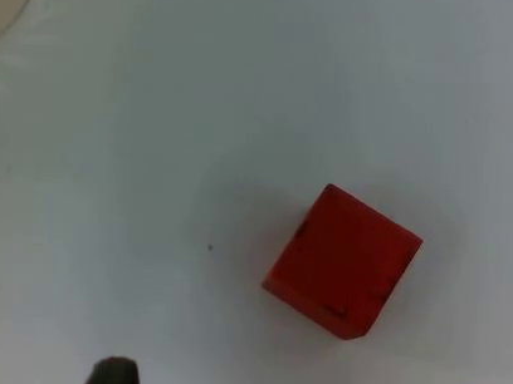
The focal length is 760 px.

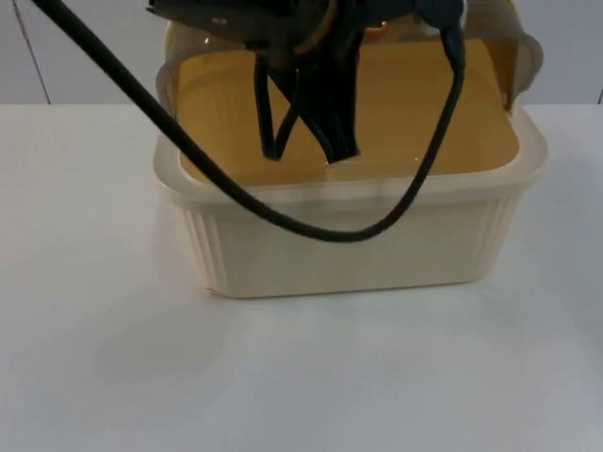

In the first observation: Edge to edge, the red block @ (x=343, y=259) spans 5 cm.
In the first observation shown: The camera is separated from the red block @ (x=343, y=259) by 34 cm.
